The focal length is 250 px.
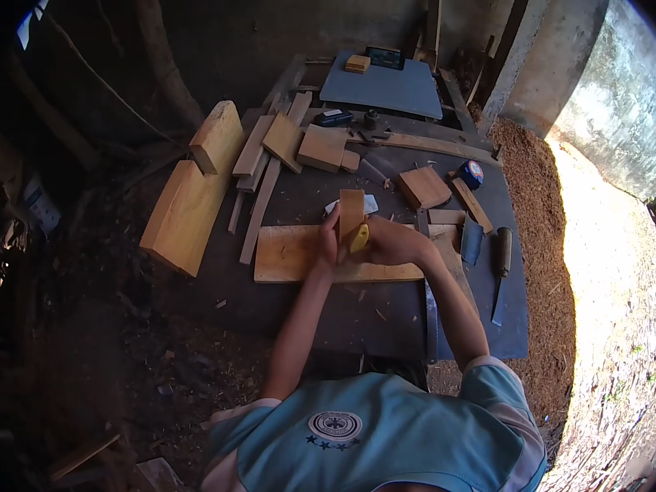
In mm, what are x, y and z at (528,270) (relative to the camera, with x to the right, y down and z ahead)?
(1155, 133, 1108)

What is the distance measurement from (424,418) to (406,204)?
0.436m

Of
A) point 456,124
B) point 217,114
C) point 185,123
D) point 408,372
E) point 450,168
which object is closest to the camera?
point 408,372

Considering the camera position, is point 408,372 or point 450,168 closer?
point 408,372

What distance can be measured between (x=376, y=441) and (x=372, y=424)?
27mm

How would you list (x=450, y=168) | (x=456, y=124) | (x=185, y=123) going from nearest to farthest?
(x=450, y=168) → (x=456, y=124) → (x=185, y=123)

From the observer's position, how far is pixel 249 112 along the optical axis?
70.4cm

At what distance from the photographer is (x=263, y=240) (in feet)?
1.582

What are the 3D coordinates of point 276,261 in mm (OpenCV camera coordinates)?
(-96, 30, 465)

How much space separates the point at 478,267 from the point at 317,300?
13.87 inches

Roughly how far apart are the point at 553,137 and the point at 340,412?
235.0cm

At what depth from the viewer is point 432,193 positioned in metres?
0.509

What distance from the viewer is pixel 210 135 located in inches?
17.28

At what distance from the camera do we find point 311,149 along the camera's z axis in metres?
0.550

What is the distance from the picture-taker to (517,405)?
0.171 meters

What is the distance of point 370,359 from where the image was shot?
16.66 inches

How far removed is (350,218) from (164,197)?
33.0 cm

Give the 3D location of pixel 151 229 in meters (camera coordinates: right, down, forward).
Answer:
(-0.293, -0.030, 0.342)

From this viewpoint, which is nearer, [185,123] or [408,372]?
[408,372]

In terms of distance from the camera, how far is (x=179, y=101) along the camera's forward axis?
102.0cm

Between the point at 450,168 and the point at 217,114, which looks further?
the point at 450,168

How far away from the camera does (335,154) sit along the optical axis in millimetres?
561

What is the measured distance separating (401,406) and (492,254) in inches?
16.03
